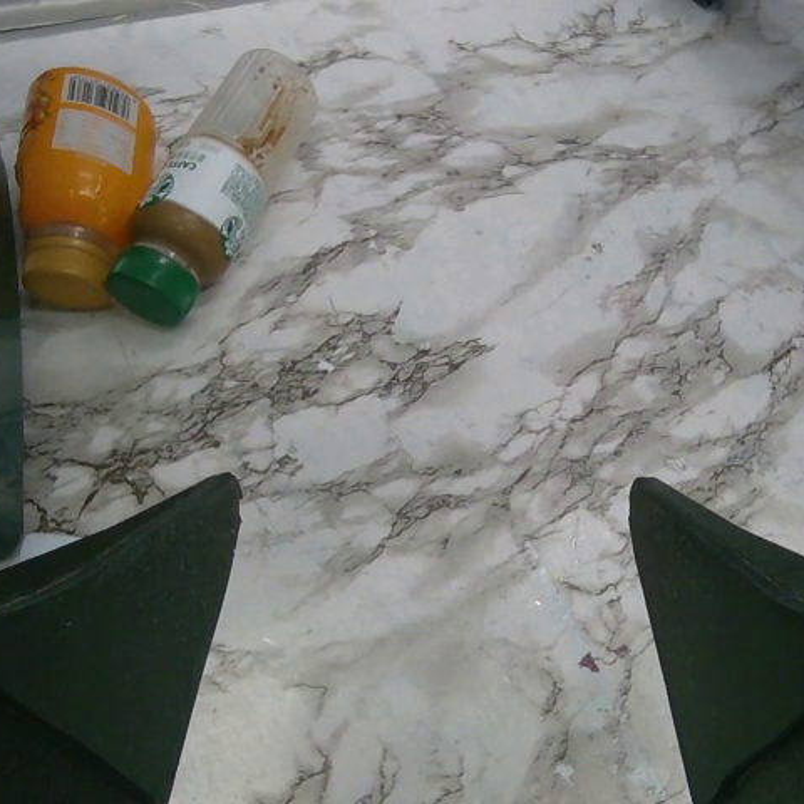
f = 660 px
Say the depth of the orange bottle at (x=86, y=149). Around 32.0 cm.
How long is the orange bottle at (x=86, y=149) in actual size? Around 12.5 cm.
